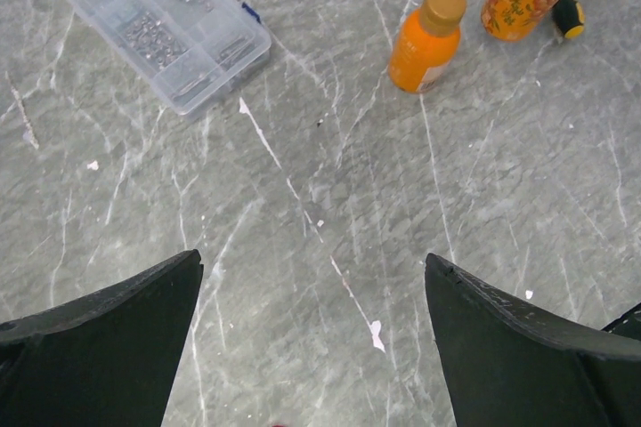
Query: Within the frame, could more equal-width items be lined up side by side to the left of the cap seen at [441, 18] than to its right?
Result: Yes
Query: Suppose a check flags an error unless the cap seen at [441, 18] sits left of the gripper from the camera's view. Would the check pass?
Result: No
